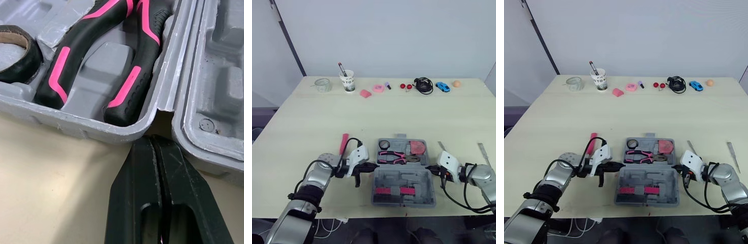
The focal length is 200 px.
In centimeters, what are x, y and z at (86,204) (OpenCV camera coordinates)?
(-1.6, 3.6, 8.8)

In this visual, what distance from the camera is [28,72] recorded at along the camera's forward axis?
0.107 m

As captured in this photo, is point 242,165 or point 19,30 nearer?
point 242,165

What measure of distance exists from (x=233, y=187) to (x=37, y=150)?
95mm

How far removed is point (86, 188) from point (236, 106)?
3.34 inches

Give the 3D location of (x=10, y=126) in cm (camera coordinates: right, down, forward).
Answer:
(-5.8, 0.3, 10.7)

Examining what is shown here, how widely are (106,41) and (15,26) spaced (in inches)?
2.06

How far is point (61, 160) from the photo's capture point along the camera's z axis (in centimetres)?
9.8

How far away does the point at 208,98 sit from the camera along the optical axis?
0.104 metres

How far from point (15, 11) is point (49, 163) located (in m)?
0.111

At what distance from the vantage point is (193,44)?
0.107m

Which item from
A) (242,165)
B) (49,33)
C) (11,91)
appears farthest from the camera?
(49,33)

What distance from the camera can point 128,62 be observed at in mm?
112

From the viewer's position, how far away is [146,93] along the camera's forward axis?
9.8 cm

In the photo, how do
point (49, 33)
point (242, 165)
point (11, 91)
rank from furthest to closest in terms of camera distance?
point (49, 33), point (11, 91), point (242, 165)

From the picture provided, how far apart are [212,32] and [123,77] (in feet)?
0.217

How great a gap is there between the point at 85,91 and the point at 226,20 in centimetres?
10.1

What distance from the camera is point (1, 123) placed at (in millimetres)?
108

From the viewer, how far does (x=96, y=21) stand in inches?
4.67

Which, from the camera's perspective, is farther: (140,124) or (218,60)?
(218,60)

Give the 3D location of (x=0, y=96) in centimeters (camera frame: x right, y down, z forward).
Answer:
(-5.2, -1.1, 8.8)

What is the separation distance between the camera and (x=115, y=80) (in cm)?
10.7

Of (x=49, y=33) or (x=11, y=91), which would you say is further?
(x=49, y=33)
